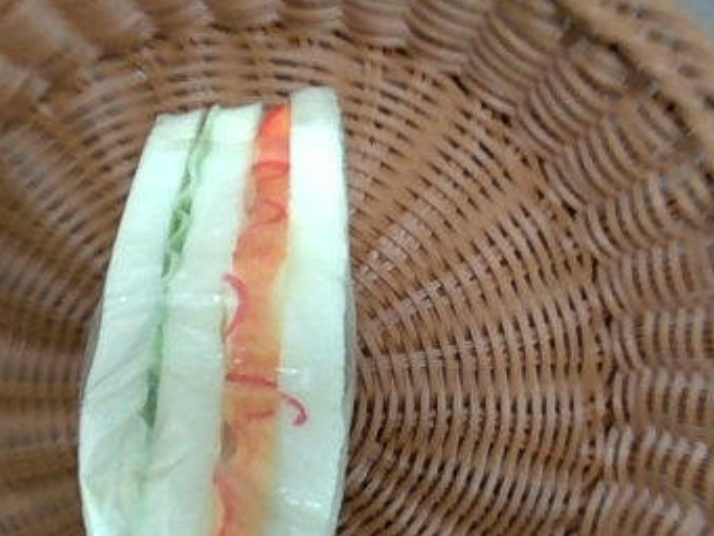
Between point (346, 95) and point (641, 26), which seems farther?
point (346, 95)

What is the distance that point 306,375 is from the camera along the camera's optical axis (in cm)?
14.8

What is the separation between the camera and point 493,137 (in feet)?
0.830

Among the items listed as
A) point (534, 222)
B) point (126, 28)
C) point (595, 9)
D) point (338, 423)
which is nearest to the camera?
point (338, 423)

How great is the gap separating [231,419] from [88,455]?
26 mm

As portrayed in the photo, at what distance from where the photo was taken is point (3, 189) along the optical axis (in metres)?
0.243

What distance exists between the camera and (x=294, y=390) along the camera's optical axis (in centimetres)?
14.7

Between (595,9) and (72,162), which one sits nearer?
(595,9)

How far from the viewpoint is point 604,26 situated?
0.676ft

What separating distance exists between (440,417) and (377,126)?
0.092m

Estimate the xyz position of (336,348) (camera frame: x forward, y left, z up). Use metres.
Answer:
(0.152, 0.004, -0.015)

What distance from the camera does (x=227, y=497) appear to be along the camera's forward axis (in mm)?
136

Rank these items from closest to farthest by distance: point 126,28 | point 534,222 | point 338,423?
point 338,423 → point 126,28 → point 534,222

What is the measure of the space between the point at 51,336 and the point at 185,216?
111 mm

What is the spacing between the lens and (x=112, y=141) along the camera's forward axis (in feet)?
0.796

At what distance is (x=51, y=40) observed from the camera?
22.5cm

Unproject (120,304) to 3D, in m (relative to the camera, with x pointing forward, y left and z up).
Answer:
(0.153, 0.046, -0.007)

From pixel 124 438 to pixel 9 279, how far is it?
0.130m

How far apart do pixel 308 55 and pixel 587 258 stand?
0.103m

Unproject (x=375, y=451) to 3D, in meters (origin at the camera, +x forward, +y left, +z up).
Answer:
(0.259, -0.006, -0.059)

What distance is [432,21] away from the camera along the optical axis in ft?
0.762

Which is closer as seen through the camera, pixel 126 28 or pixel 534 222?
pixel 126 28

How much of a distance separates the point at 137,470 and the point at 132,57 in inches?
5.72
